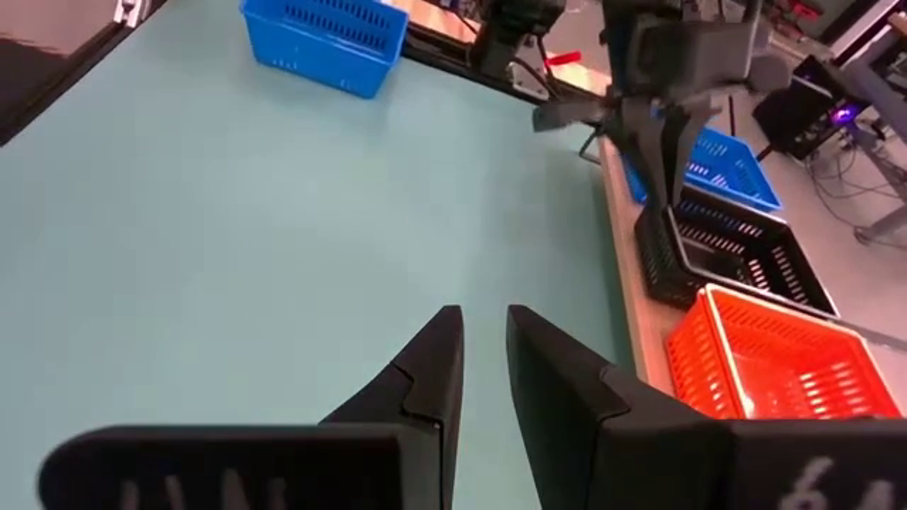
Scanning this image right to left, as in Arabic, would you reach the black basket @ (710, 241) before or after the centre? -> before
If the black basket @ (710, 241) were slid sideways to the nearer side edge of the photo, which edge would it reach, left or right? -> right
